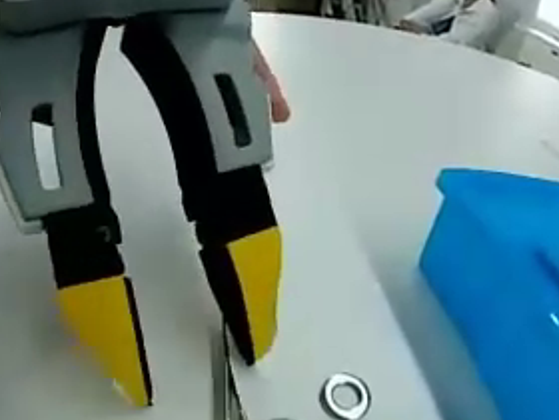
Q: So how far away from us is point x=16, y=371 in this picture?
A: 0.130 meters
Q: the depth at point x=64, y=275?
A: 0.109 meters
Q: From the viewpoint of this shot, is point x=148, y=261 under 0.4 meters away?
A: Yes
